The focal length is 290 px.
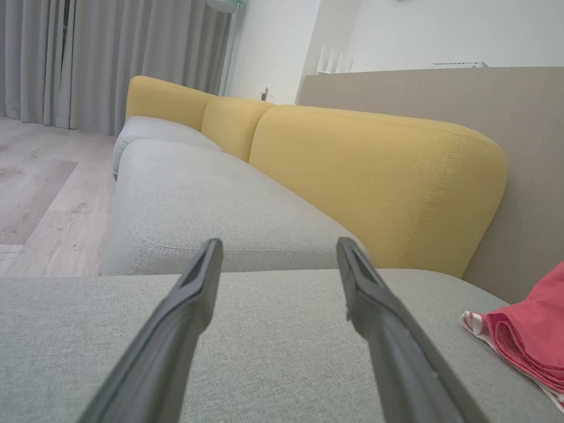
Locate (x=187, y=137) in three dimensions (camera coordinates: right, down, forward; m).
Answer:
(-0.565, -0.441, 1.726)

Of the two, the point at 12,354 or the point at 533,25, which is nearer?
the point at 12,354

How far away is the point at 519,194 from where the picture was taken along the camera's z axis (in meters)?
0.766

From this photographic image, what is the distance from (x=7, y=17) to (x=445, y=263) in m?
3.744

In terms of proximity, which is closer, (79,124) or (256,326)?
(256,326)

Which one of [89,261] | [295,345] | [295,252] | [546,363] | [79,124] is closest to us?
[295,345]

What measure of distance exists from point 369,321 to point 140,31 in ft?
11.971

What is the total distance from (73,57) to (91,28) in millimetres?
326

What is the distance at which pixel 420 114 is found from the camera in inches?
41.96

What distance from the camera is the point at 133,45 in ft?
9.482

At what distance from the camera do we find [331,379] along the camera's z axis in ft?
0.707

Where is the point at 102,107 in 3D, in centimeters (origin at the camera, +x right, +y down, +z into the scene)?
(-186.3, -107.9, 295.0)

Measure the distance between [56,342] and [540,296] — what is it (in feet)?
1.730

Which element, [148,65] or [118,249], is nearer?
[118,249]

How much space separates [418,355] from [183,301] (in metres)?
0.057

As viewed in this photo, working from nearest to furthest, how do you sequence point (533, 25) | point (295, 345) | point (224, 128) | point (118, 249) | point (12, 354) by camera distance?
point (12, 354) → point (295, 345) → point (118, 249) → point (533, 25) → point (224, 128)

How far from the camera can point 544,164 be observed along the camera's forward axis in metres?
0.727

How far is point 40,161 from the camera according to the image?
1.691 metres

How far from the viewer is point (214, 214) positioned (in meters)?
0.573

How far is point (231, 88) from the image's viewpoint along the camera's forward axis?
2966mm

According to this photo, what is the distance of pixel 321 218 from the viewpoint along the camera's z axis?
77.7cm

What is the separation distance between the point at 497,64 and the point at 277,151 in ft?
3.041

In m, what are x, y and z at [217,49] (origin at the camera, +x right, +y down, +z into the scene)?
(-0.728, -1.821, 3.252)
